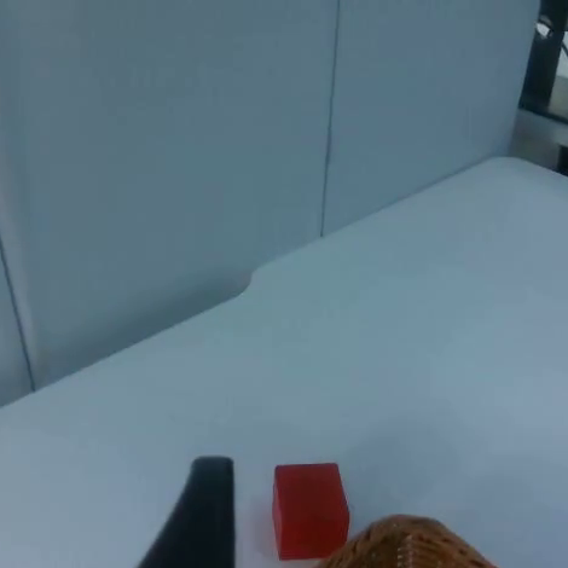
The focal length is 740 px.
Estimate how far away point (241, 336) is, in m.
0.770
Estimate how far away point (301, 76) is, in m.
0.765
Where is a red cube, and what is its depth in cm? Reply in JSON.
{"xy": [309, 510], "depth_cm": 52.6}
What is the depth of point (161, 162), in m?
0.704
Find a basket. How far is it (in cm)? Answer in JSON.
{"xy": [401, 546], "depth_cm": 48.7}
